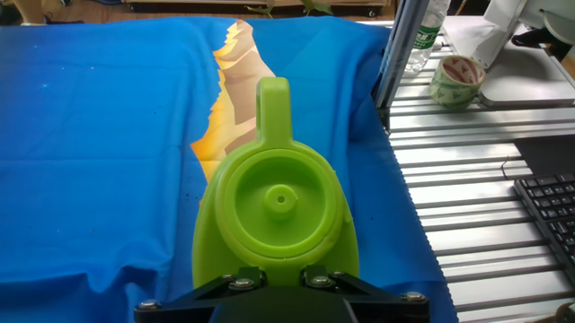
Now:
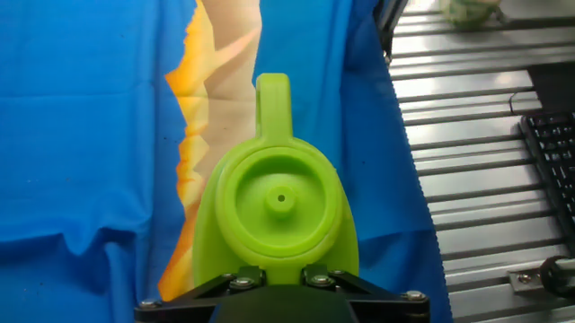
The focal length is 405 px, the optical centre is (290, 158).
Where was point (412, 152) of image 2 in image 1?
[417, 210]
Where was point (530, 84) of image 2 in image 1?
[518, 154]
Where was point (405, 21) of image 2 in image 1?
[400, 104]
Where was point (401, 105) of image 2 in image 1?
[402, 169]
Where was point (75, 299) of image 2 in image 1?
out of view
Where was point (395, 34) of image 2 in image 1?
[392, 113]
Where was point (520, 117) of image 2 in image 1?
[513, 181]
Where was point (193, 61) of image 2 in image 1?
[216, 132]
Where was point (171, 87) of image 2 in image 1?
[195, 153]
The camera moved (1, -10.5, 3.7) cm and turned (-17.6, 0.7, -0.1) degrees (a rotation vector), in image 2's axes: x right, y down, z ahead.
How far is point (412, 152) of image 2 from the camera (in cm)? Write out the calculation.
Match in image 1: (417, 210)
Lens distortion: small
Corrected for the turn = (417, 210) rotated by (17.6, -0.7, 0.1) degrees = (413, 85)
Disparity in y = 85 - 152 = -67 px
Pixels from centre = 85 - 158 = -73 px
Depth = (focal length * move down - pixels from centre * move ahead) / disparity = (405 * (-10.5) - (-73) * 3.7) / (-67) = (-4252.5 - (-270.1)) / (-67) = -3982.4 / (-67) = 59.4 cm
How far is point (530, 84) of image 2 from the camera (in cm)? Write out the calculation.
Match in image 1: (518, 154)
Lens distortion: small
Corrected for the turn = (518, 154) rotated by (17.6, -0.7, 0.1) degrees = (523, 26)
Disparity in y = 26 - 84 = -58 px
Pixels from centre = 26 - 158 = -132 px
Depth = (focal length * move down - pixels from centre * move ahead) / disparity = (405 * (-10.5) - (-132) * 3.7) / (-58) = (-4252.5 - (-488.4)) / (-58) = -3764.1 / (-58) = 64.9 cm
